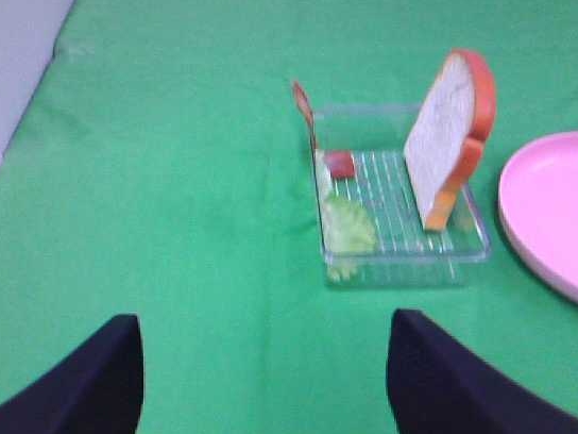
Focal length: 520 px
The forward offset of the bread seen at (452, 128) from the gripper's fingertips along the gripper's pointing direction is 0.34 metres.
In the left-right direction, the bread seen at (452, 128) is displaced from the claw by 0.16 metres right.
